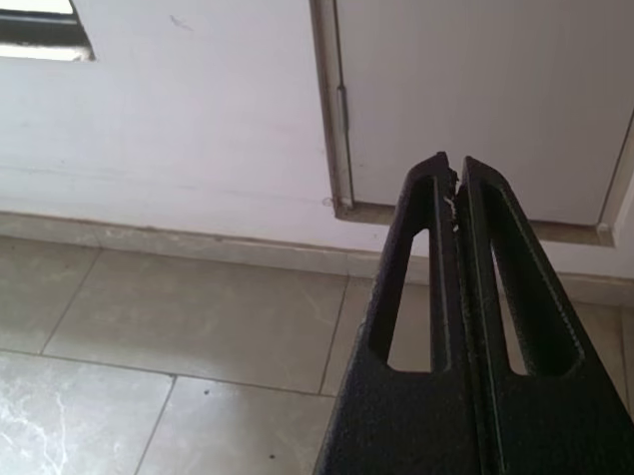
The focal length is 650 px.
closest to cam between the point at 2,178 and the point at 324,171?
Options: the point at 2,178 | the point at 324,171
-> the point at 324,171
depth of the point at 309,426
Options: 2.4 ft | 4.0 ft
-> 4.0 ft
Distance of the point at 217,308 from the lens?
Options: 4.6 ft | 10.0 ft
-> 4.6 ft
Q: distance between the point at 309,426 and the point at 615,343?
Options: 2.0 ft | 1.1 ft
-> 2.0 ft
